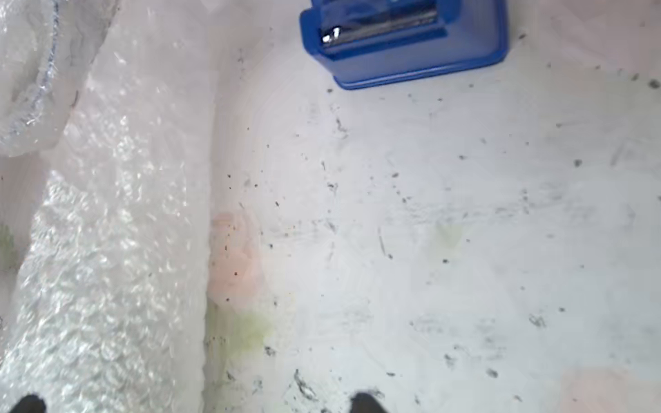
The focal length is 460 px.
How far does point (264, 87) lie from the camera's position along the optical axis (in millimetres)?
222

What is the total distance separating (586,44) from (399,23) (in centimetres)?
8.0

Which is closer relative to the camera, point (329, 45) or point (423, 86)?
point (329, 45)

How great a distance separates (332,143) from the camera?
21.7 centimetres

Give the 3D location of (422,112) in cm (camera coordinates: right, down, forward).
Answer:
(3.4, -3.6, 20.3)

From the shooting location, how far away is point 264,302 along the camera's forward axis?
240mm

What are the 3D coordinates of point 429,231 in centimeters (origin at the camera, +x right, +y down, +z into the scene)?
(3.6, 0.8, 20.9)

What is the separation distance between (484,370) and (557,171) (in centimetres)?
7.6

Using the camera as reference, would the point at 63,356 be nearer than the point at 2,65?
Yes

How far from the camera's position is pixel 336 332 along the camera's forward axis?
0.230 meters

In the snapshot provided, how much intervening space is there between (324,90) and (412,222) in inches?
2.53

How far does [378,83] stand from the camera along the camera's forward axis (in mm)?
198

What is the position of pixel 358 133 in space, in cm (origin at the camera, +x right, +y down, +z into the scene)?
(1.0, -3.0, 21.3)

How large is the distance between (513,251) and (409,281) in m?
0.039

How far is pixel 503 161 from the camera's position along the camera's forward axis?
19.6cm

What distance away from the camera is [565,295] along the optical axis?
0.200 metres

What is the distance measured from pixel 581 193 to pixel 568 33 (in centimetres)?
5.1

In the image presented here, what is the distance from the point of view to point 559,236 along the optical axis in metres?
0.196

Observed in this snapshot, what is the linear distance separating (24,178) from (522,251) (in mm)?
303

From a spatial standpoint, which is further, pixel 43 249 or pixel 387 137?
pixel 387 137

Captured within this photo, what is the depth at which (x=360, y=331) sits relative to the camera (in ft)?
0.741
